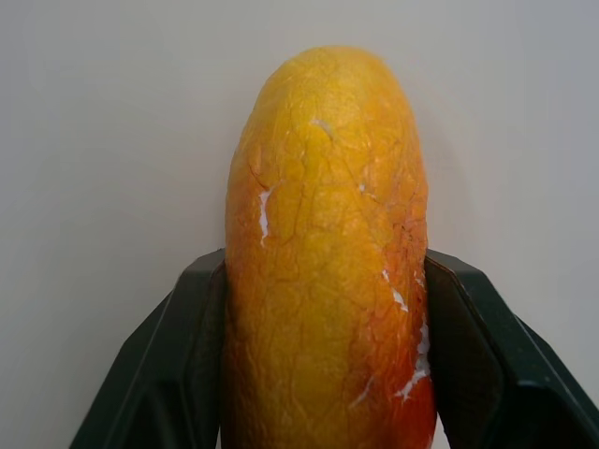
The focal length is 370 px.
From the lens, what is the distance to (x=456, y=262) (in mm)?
78

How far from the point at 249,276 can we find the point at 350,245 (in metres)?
0.020

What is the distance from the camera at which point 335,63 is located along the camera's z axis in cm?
7.9

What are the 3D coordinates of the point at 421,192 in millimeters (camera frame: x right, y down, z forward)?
(28, -7, 81)

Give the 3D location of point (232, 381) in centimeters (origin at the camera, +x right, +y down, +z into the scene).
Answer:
(-1.2, 2.9, 6.9)

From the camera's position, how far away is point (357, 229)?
66mm

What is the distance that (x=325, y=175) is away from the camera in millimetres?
67

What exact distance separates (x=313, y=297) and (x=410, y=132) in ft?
0.145

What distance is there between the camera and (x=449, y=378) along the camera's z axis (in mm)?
69

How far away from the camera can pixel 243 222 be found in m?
0.072

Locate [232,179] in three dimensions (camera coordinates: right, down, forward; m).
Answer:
(-0.013, -0.010, 0.080)

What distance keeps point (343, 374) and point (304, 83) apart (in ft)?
0.184

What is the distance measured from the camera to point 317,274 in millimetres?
64

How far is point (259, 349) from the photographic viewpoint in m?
0.066

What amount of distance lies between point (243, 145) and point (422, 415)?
64 millimetres

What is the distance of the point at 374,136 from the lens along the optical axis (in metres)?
0.073

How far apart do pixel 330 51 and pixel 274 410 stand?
7.4 cm

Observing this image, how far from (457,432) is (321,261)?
0.132ft
